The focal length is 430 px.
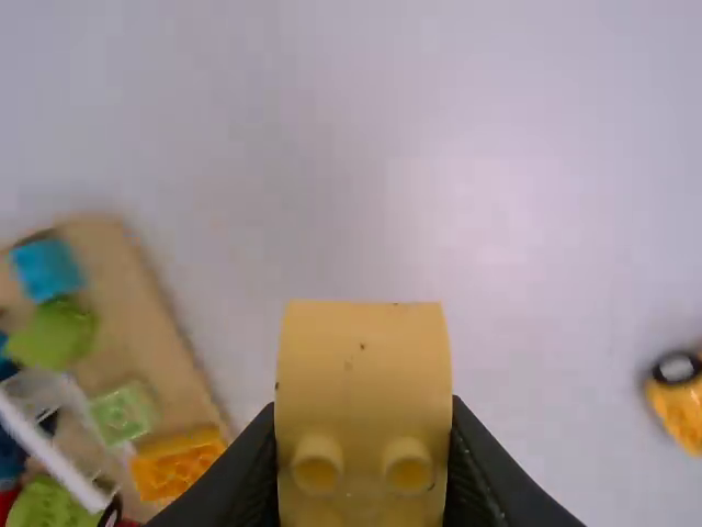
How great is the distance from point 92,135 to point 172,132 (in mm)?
51

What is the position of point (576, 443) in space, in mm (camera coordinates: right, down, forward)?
(146, 119, 287)

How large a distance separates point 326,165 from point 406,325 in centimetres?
19.5

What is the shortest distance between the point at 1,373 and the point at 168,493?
0.13 m

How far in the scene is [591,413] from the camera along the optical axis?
0.28 m

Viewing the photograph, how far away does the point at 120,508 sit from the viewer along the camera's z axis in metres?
0.30

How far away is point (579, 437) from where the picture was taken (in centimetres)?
28.6

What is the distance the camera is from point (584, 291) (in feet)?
0.88

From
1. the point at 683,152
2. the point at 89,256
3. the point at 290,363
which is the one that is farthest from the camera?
the point at 89,256

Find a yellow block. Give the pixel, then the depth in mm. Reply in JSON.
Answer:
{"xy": [362, 363], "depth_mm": 75}

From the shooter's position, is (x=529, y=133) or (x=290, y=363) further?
(x=529, y=133)

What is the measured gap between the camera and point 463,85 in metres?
0.25

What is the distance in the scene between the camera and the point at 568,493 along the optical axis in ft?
0.96

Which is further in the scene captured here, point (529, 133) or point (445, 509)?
point (529, 133)

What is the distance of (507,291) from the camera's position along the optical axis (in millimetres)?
270

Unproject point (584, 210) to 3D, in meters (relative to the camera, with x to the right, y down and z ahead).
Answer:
(0.136, -0.035, 0.259)

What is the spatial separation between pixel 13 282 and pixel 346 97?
248mm

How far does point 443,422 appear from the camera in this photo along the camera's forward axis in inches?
3.06
